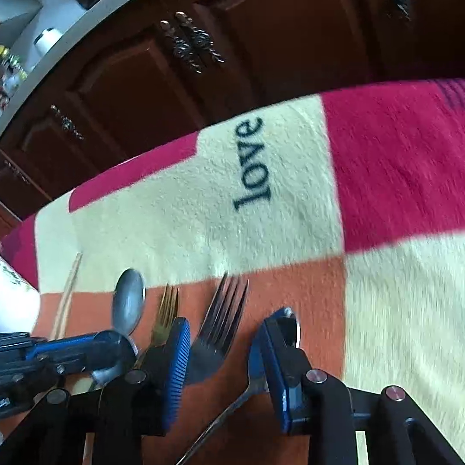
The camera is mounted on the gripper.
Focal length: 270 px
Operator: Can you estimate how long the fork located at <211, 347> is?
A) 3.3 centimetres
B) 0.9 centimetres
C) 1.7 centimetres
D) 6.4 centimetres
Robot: D) 6.4 centimetres
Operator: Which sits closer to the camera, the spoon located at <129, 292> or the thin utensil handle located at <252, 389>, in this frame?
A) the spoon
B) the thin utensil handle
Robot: B) the thin utensil handle
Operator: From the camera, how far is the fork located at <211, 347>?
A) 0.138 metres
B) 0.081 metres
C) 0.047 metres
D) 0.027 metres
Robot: A) 0.138 metres
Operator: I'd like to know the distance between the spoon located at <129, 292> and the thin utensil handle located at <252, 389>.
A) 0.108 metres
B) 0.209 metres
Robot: A) 0.108 metres
